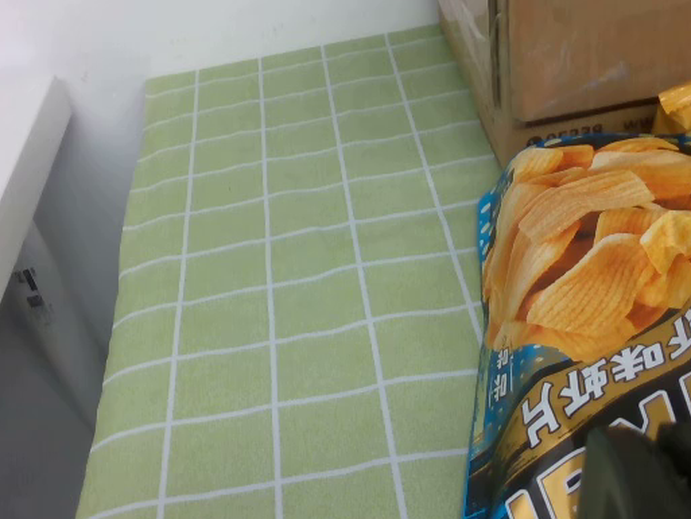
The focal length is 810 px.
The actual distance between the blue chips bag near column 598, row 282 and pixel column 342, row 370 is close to 0.121 m.
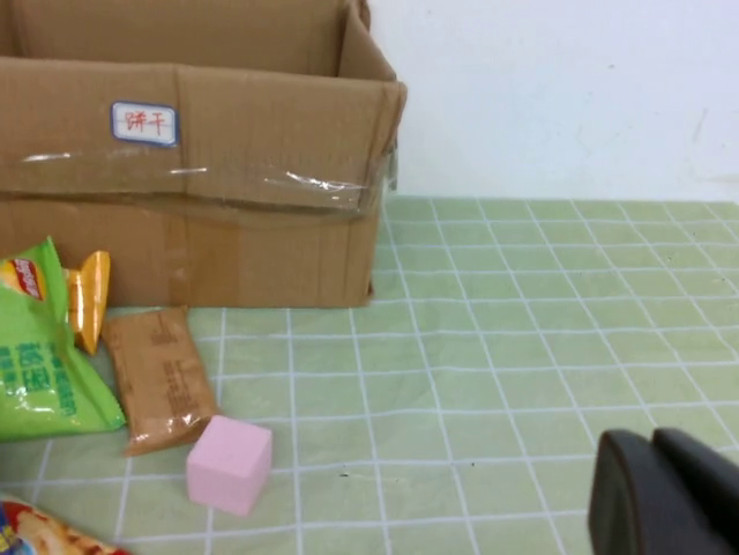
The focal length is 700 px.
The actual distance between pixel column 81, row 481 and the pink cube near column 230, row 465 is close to 0.097 m.
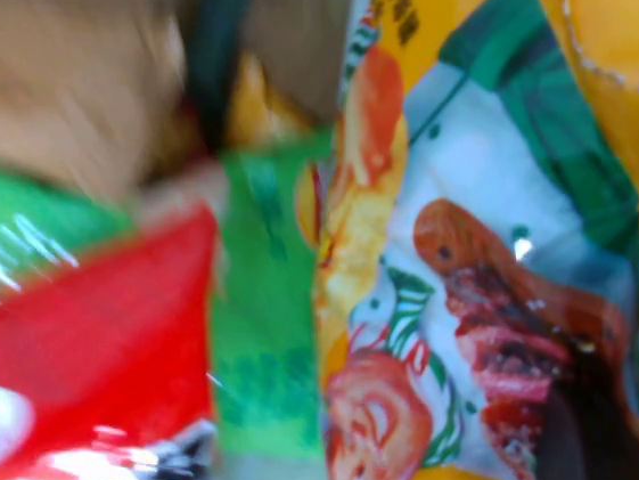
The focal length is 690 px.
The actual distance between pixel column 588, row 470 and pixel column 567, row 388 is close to 0.023 m.
